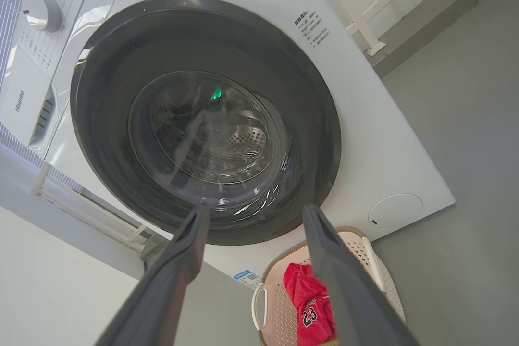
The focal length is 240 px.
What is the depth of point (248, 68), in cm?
32.2
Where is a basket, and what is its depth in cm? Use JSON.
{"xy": [278, 329], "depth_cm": 50.5}
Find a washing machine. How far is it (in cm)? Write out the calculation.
Location: (209, 102)
Edge pixels: (22, 142), (419, 142)
Size in the image = 419 - 22 = 397 px
Real size ≈ 75.9 cm
Distance = focal length * real size / size in the image = 240 * 75.9 / 397 = 45.9 cm
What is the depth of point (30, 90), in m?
0.409
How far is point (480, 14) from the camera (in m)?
0.791
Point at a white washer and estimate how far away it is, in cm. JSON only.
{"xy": [389, 191], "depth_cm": 45.9}
